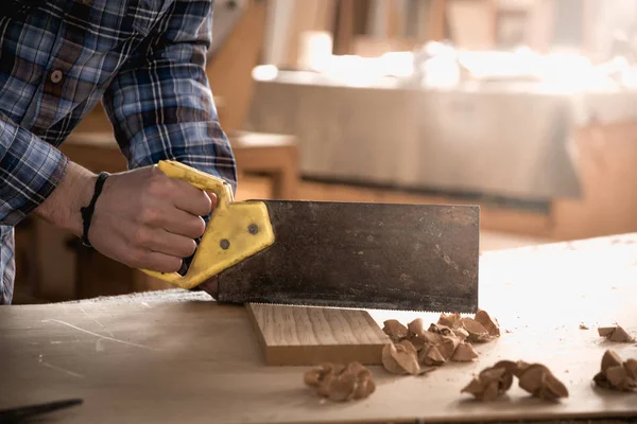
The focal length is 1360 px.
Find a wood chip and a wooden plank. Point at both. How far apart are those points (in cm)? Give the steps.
Wood chip: pixel (341, 382), depth ~ 119.5 cm
Wooden plank: pixel (315, 335), depth ~ 131.4 cm
Gap in the image plane ~ 3.8 cm
Depth gap = 131.4 - 119.5 = 11.9 cm
Straight-line distance = sqrt(gap in the image plane**2 + depth gap**2) = sqrt(3.8**2 + 11.9**2) = 12.5 cm
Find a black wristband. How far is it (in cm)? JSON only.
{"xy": [91, 208], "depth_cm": 144.5}
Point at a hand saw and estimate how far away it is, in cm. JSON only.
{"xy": [331, 253], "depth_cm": 141.0}
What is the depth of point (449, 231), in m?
1.382
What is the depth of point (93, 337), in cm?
134.4
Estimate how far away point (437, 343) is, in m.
1.305
